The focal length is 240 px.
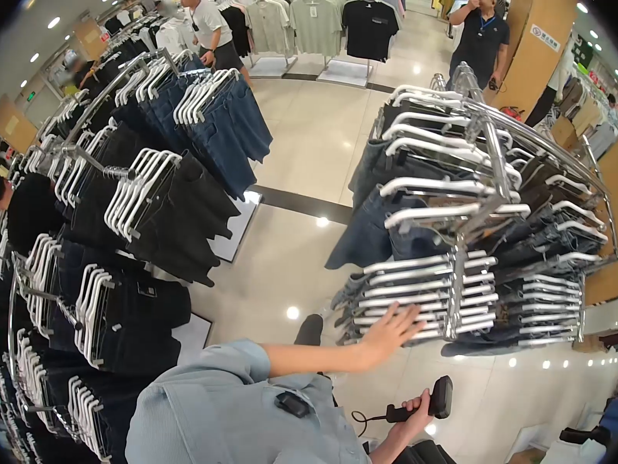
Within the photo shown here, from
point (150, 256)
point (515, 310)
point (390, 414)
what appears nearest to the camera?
point (390, 414)

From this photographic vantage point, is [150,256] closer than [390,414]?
No

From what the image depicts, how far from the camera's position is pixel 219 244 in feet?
5.410

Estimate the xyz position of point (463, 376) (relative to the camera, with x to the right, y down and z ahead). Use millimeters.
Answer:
(1065, 977, 1151)

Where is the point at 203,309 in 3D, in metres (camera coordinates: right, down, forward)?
(-0.772, 0.564, 1.563)

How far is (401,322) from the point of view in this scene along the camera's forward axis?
44.9cm

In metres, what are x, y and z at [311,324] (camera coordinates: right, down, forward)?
(0.016, 0.527, 1.288)

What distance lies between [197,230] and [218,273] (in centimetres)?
79.7

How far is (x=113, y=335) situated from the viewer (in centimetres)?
59.8

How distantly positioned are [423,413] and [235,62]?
283.0cm

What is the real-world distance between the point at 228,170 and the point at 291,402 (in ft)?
3.562

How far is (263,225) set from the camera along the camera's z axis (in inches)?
74.48

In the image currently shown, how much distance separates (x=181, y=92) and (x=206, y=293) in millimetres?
1335

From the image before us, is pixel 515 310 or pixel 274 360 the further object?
pixel 515 310

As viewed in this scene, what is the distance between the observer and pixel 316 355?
0.407 meters

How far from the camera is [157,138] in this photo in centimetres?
87.8

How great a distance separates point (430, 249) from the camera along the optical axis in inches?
22.34

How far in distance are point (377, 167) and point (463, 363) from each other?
5.148 feet

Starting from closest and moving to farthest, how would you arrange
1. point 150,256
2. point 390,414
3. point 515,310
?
point 390,414 < point 515,310 < point 150,256

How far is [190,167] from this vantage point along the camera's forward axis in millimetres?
841

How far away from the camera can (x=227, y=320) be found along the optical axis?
5.388 ft

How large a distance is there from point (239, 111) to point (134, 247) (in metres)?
0.803

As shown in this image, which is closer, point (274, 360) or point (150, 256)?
point (274, 360)
